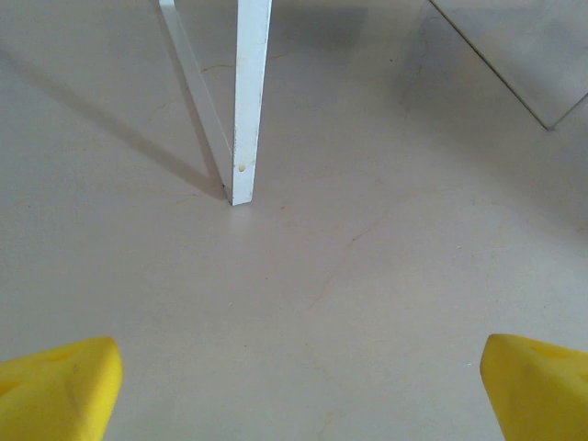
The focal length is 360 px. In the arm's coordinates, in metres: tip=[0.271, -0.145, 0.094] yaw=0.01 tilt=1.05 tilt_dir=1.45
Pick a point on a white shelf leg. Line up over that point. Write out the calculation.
White shelf leg: pixel (250, 101)
Where the gripper would land: (262, 398)
Error right in the picture ≈ -0.018 m
Error up in the picture ≈ 0.098 m
Picture right, in the arm's axes = (cos(yaw), sin(yaw)) = (cos(0.01), sin(0.01)) = (1.000, 0.010)
Picture up, in the arm's axes = (-sin(yaw), cos(yaw)) = (-0.010, 1.000)
Move = error right × picture right + error up × picture up = -0.018 × (1.000, 0.010) + 0.098 × (-0.010, 1.000) = (-0.019, 0.098) m
Goal = tip + move = (0.271, -0.145) + (-0.019, 0.098) = (0.252, -0.047) m
Distance to move = √((-0.019)² + 0.098²) = 0.100 m
Lined up already (within 0.02 m)? 0.100 ≥ 0.02, so no
